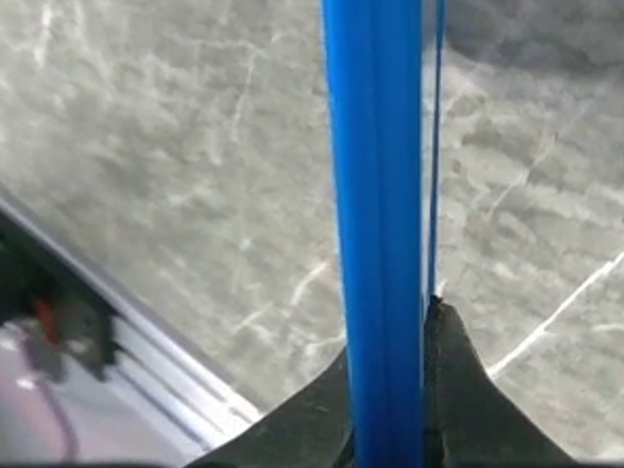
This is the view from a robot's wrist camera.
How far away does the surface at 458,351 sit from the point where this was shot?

11.5 cm.

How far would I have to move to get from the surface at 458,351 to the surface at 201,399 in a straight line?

40.7 cm.

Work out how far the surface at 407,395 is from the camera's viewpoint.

8.5 cm.

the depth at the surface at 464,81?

26.9 cm.

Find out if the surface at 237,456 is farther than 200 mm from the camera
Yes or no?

No.

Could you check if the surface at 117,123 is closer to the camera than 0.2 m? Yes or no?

No.

